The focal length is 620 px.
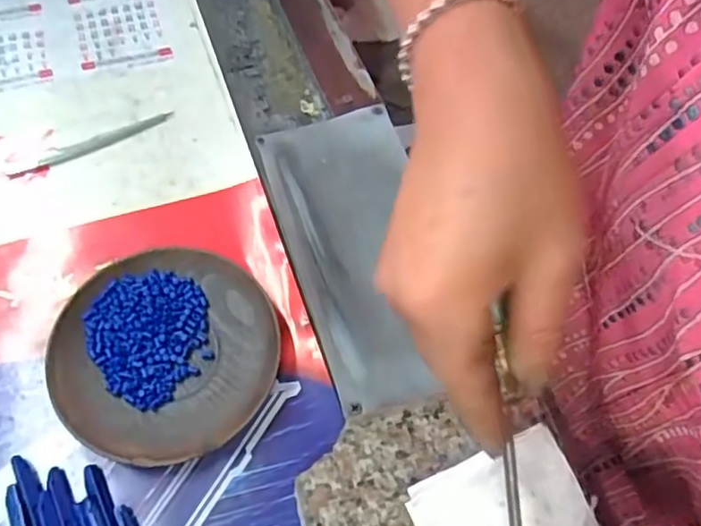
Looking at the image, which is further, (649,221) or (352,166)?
(352,166)

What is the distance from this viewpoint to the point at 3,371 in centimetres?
32.8

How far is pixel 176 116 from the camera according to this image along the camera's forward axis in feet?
1.371

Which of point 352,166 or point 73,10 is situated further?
point 73,10

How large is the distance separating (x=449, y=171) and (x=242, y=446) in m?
0.188

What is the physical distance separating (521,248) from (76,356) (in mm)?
238

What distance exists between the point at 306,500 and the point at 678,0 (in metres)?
0.253

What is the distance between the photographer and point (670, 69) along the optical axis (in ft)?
0.746

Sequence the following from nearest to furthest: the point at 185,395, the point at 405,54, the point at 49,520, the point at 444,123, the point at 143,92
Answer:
1. the point at 444,123
2. the point at 405,54
3. the point at 49,520
4. the point at 185,395
5. the point at 143,92

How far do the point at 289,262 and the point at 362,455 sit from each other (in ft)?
0.398

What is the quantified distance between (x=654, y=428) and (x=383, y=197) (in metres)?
0.195

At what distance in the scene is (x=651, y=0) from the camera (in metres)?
0.246

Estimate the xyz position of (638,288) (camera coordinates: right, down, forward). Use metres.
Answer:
(0.124, 0.011, 0.265)

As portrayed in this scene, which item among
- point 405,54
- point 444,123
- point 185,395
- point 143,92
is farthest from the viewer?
point 143,92

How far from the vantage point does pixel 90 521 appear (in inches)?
11.51

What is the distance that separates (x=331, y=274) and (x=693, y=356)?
0.191 m

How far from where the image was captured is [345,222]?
37.7 centimetres

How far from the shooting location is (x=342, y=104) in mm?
432

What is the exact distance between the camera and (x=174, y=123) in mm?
415

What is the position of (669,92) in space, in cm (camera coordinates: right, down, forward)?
(11.9, -6.3, 22.9)

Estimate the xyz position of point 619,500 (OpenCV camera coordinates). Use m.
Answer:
(0.165, 0.145, 0.381)

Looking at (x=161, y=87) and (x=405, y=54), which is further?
(x=161, y=87)

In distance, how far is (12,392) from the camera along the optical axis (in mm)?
324
